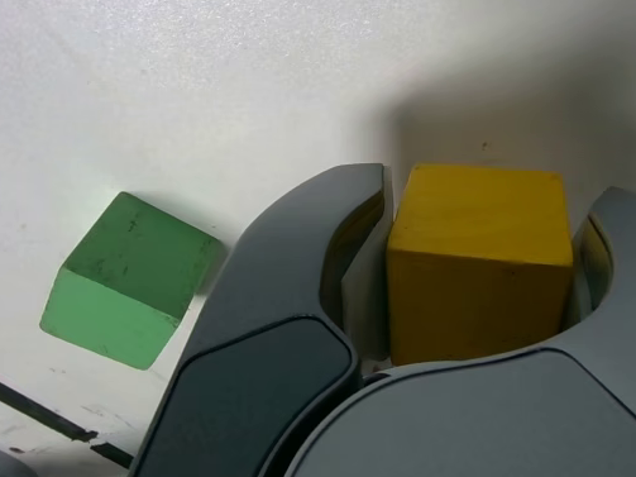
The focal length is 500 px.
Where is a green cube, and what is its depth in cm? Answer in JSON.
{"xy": [123, 291], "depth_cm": 15.7}
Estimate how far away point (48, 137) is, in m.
0.165
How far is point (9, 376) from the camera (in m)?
0.268
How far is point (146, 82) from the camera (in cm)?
14.9
